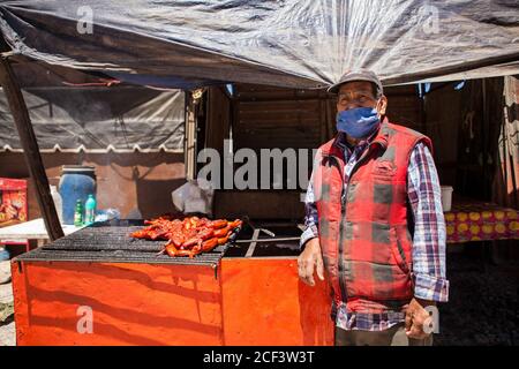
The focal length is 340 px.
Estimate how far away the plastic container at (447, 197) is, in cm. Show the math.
Endpoints: (446, 185), (446, 212)
Physical size ≈ 34.4 cm
Size in the image = 212 - 185 = 27 px
Depth = focal length * physical size / size in the image = 340 * 34.4 / 27 = 433.2 cm
